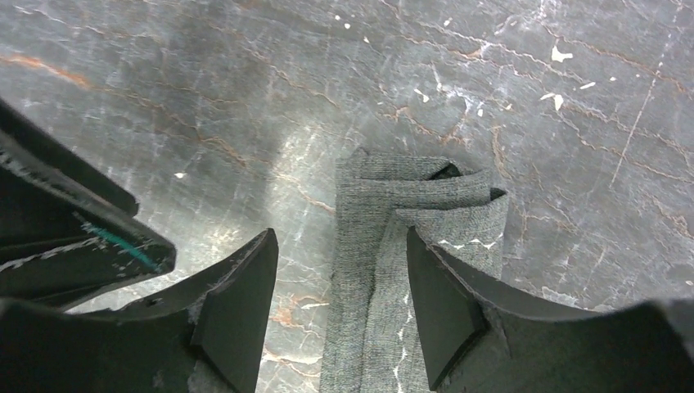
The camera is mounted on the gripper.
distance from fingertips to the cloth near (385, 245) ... 4.1 centimetres
